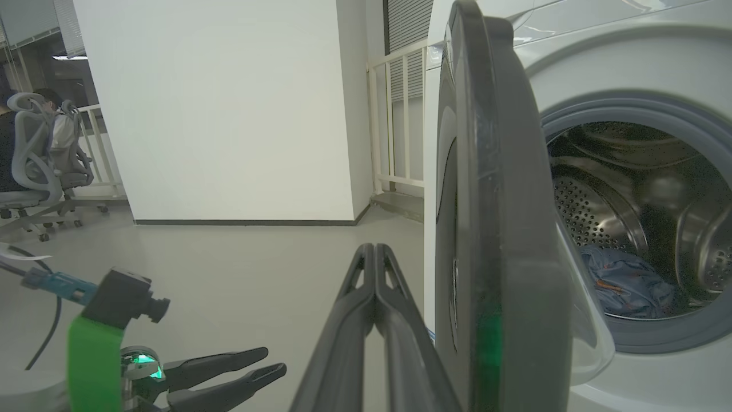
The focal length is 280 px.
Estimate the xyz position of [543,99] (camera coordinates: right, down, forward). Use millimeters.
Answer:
(210, -124, 327)

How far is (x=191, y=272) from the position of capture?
1.199m

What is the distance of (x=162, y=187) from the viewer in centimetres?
173.5

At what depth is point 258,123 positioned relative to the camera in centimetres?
149.5

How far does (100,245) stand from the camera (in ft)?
5.097

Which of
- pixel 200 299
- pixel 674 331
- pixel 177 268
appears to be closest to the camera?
pixel 674 331

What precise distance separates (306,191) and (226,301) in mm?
716

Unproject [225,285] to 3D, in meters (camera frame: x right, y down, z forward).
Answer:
(-0.545, 0.315, 1.092)

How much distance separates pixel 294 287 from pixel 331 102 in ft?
2.911

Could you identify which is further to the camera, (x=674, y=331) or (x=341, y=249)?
(x=341, y=249)

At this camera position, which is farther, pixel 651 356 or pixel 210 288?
pixel 210 288

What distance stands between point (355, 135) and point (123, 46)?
1.389 metres

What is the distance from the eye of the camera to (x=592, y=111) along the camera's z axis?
0.967 ft

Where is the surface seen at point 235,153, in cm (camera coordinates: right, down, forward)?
(-72.3, -28.4, 156.8)

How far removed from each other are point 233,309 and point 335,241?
594 millimetres

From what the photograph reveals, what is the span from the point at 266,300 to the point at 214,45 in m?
1.309

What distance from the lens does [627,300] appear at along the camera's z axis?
0.421m

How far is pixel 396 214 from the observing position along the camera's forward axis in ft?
5.665

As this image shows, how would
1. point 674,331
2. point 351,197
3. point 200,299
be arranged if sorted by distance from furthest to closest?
point 351,197 > point 200,299 > point 674,331

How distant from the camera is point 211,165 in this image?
162.1cm

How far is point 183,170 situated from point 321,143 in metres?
0.895

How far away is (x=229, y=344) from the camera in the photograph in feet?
2.581
